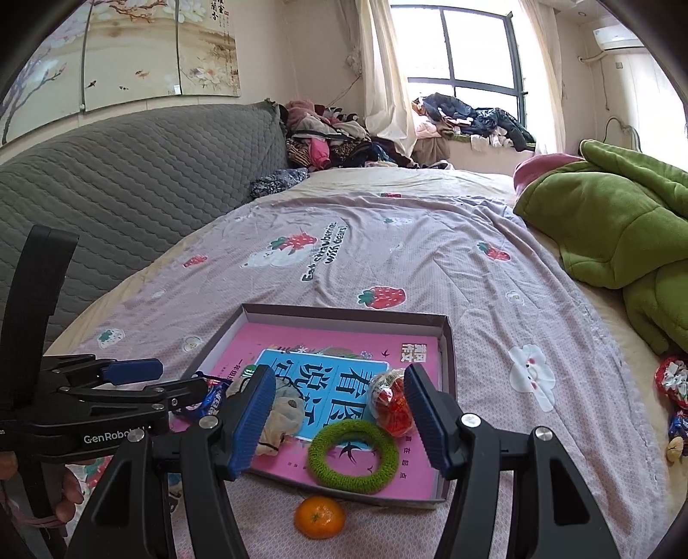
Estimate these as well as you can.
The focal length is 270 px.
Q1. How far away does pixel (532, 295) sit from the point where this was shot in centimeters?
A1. 35.8 cm

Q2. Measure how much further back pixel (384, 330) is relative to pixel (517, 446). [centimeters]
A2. 27.9 cm

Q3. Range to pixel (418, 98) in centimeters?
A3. 214.9 cm

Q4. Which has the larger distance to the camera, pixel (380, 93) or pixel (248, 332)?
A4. pixel (380, 93)

